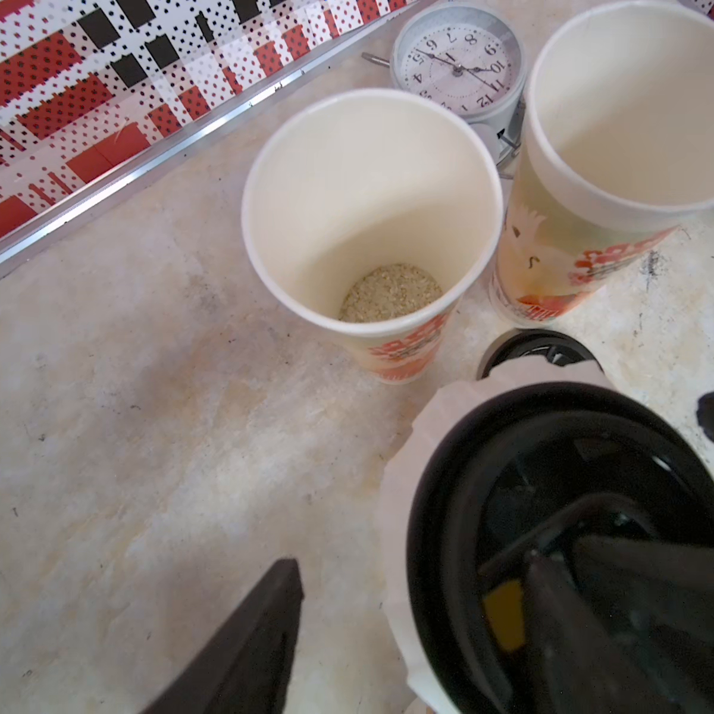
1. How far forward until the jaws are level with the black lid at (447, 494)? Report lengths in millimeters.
Around 15 mm.
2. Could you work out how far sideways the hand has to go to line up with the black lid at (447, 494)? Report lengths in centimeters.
Right: 1.0 cm.
